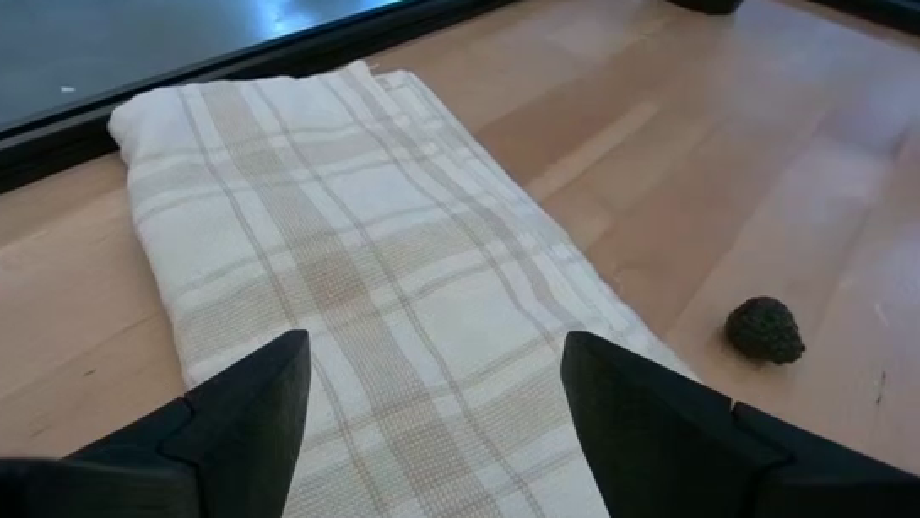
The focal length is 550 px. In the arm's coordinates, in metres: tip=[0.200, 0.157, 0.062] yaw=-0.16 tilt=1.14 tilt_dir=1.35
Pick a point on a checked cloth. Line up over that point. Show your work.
Checked cloth: pixel (345, 274)
Going straight down, the gripper lands at: (383, 508)
Offset right in the picture ≈ -0.017 m
Offset up in the picture ≈ 0.093 m
Picture right, in the arm's axes = (cos(yaw), sin(yaw)) = (cos(-0.16), sin(-0.16)) = (0.987, -0.159)
Picture up, in the arm's axes = (-sin(yaw), cos(yaw)) = (0.159, 0.987)
Move = offset right × picture right + offset up × picture up = -0.017 × (0.987, -0.159) + 0.093 × (0.159, 0.987) = (-0.002, 0.094) m
Goal = tip + move = (0.200, 0.157) + (-0.002, 0.094) = (0.198, 0.251) m
Distance to move = √((-0.002)² + 0.094²) = 0.094 m
Lined up already (within 0.02 m)? 0.094 ≥ 0.02, so no
